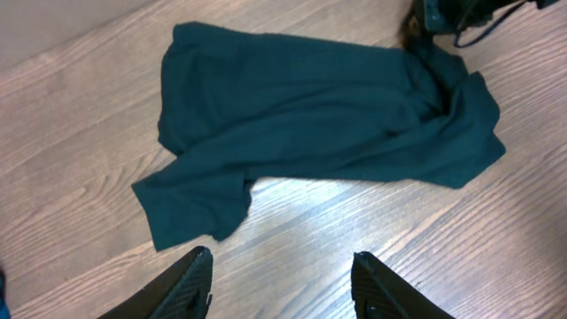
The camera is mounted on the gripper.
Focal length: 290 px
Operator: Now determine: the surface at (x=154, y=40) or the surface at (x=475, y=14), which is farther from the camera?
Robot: surface at (x=154, y=40)
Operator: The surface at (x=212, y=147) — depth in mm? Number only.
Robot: 439
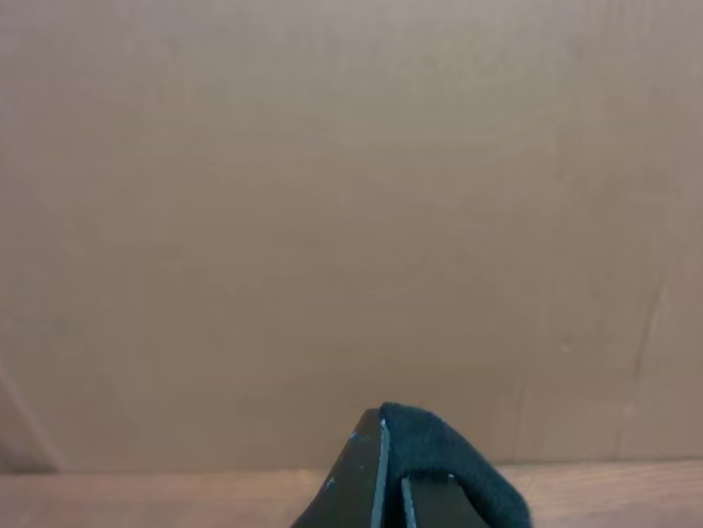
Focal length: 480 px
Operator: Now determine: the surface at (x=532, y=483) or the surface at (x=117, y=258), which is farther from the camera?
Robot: surface at (x=532, y=483)
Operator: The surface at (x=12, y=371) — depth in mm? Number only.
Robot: 643
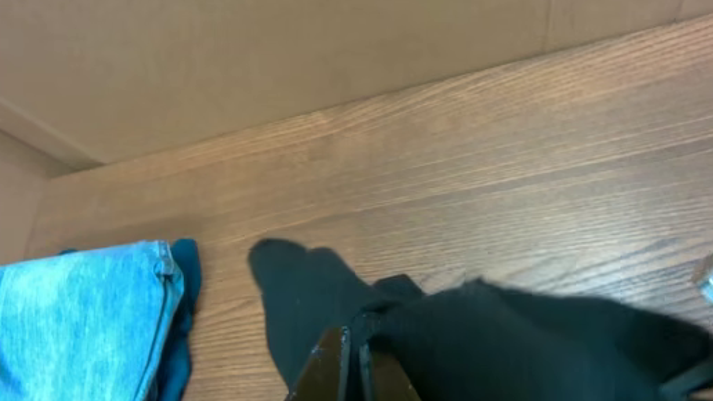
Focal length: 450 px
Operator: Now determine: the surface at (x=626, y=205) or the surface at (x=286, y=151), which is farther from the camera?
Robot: surface at (x=286, y=151)
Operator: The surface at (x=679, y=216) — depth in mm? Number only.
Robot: 430
